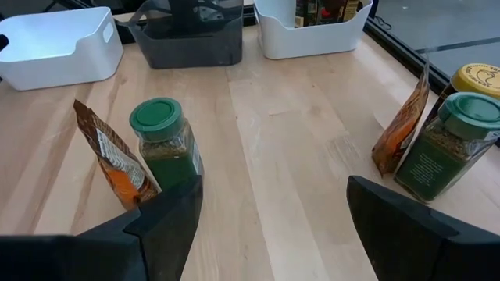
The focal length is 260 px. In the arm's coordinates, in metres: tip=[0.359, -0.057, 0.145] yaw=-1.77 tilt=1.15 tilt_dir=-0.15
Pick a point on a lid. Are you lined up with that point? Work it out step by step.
Lid: pixel (469, 110)
Going straight down, the gripper lands: below the picture
Offset right in the picture ≈ 0.157 m
Offset up in the picture ≈ 0.095 m
Picture right, in the arm's axes = (cos(yaw), sin(yaw)) = (cos(-1.77), sin(-1.77)) = (-0.198, -0.980)
Picture up, in the arm's axes = (-sin(yaw), cos(yaw)) = (0.980, -0.198)
Move = offset right × picture right + offset up × picture up = 0.157 × (-0.198, -0.980) + 0.095 × (0.980, -0.198) = (0.062, -0.173) m
Target = tip + move = (0.359, -0.057) + (0.062, -0.173) = (0.421, -0.230) m
Length of the move = √(0.062² + (-0.173)²) = 0.184 m
Lined up (within 0.02 m)? 0.184 ≥ 0.02, so no
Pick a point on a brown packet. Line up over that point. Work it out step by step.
Brown packet: pixel (394, 140)
Going straight down, the gripper lands: below the picture
Offset right in the picture ≈ 0.123 m
Offset up in the picture ≈ 0.118 m
Picture right, in the arm's axes = (cos(yaw), sin(yaw)) = (cos(-1.77), sin(-1.77)) = (-0.198, -0.980)
Picture up, in the arm's axes = (-sin(yaw), cos(yaw)) = (0.980, -0.198)
Move = offset right × picture right + offset up × picture up = 0.123 × (-0.198, -0.980) + 0.118 × (0.980, -0.198) = (0.091, -0.144) m
Target = tip + move = (0.359, -0.057) + (0.091, -0.144) = (0.450, -0.201) m
Length of the move = √(0.091² + (-0.144)²) = 0.170 m
Lined up before moving (within 0.02 m)? 0.170 ≥ 0.02, so no
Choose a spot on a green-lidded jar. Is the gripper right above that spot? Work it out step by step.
Green-lidded jar: pixel (461, 133)
Going straight down, the gripper lands: below the picture
Offset right in the picture ≈ 0.149 m
Offset up in the picture ≈ 0.082 m
Picture right, in the arm's axes = (cos(yaw), sin(yaw)) = (cos(-1.77), sin(-1.77)) = (-0.198, -0.980)
Picture up, in the arm's axes = (-sin(yaw), cos(yaw)) = (0.980, -0.198)
Move = offset right × picture right + offset up × picture up = 0.149 × (-0.198, -0.980) + 0.082 × (0.980, -0.198) = (0.051, -0.162) m
Target = tip + move = (0.359, -0.057) + (0.051, -0.162) = (0.410, -0.219) m
Length of the move = √(0.051² + (-0.162)²) = 0.170 m
Lined up (within 0.02 m)? 0.170 ≥ 0.02, so no
